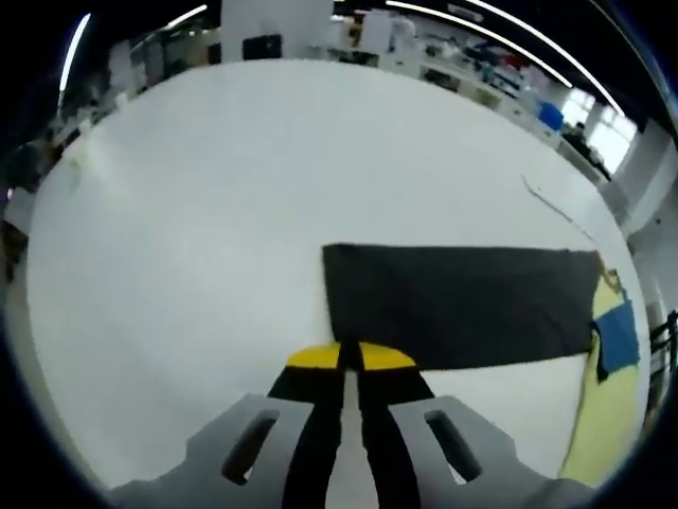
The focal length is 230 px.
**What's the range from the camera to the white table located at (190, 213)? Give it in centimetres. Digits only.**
16.5

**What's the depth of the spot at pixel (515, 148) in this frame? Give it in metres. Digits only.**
0.385

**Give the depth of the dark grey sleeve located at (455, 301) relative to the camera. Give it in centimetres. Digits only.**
14.6

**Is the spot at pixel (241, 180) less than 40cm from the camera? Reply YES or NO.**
YES

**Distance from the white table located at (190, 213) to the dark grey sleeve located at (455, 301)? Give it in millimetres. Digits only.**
230

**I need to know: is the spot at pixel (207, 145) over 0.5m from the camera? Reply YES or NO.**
NO

